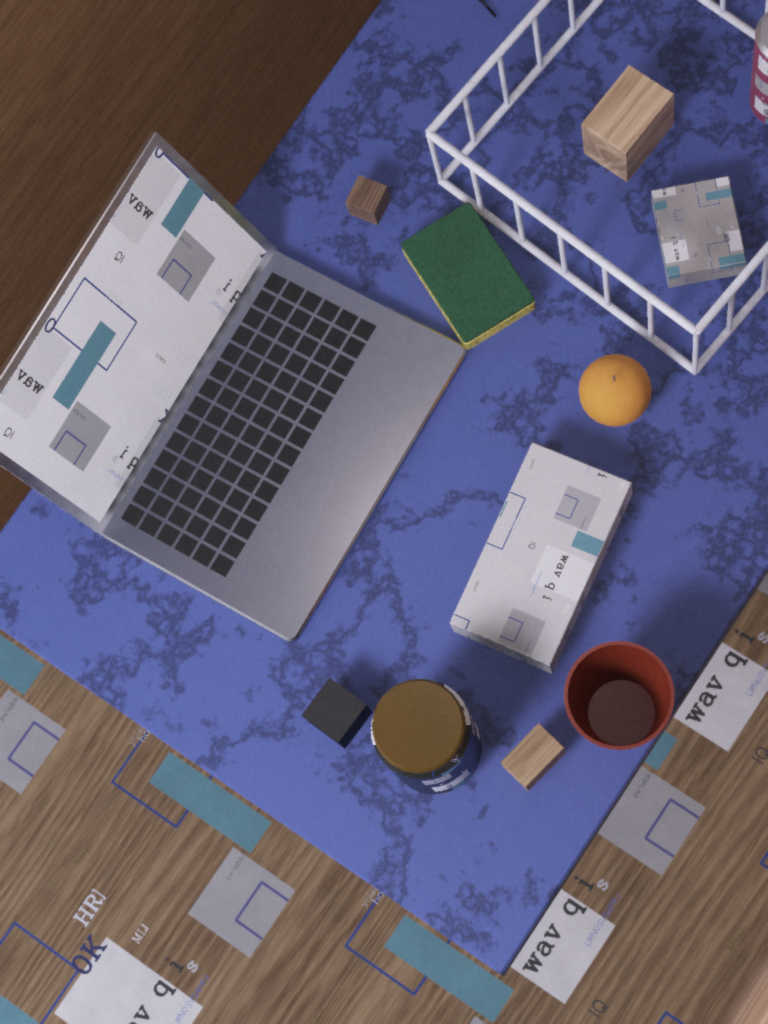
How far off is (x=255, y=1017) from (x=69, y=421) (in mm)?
1000

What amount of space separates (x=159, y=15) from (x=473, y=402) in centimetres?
61.0

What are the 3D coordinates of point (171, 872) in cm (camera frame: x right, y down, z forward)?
(-26.1, 44.3, 256.7)

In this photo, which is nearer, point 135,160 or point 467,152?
point 135,160

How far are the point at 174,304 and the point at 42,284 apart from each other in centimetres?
48.2

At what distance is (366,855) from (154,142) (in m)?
0.628

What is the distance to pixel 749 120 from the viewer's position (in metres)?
1.887

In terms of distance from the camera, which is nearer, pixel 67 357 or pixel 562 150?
pixel 67 357

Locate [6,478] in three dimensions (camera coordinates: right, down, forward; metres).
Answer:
(-0.446, -0.040, 2.466)

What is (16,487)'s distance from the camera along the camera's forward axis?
98.61 inches

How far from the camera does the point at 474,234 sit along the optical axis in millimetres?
1867

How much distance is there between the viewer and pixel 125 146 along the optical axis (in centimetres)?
226.5

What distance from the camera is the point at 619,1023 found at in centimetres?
245.3

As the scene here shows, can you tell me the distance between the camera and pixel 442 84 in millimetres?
1935

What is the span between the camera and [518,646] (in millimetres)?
1753

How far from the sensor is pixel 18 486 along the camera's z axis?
2508 mm
